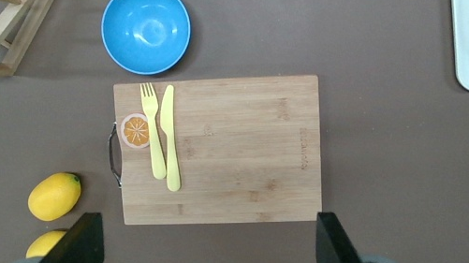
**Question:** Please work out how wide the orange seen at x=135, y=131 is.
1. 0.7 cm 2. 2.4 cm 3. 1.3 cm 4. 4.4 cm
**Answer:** 4.

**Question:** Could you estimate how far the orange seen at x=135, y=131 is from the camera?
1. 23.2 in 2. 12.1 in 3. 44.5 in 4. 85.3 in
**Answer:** 1.

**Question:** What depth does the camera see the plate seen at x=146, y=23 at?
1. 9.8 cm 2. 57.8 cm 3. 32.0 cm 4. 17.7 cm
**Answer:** 2.

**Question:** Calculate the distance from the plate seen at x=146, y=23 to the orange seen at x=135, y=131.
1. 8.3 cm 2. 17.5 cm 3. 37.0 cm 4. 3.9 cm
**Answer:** 2.

